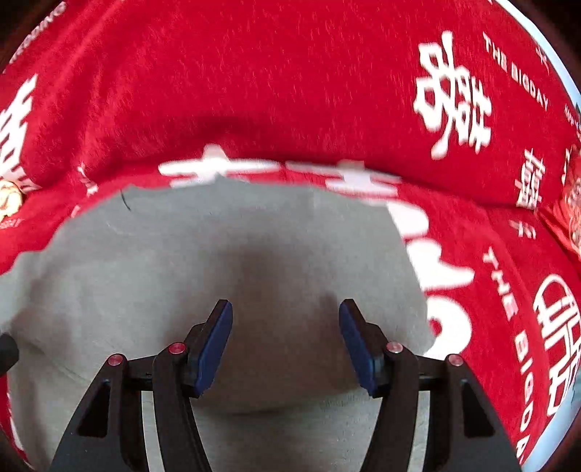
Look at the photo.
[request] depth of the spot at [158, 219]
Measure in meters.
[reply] 0.201 meters
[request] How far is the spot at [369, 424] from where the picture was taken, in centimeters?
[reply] 9.6 centimeters
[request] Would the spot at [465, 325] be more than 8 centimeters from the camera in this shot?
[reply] yes
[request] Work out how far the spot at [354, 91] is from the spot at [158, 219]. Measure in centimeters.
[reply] 24.6 centimeters
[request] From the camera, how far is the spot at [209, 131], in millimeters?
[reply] 223 millimeters
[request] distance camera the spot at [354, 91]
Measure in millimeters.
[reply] 188 millimeters
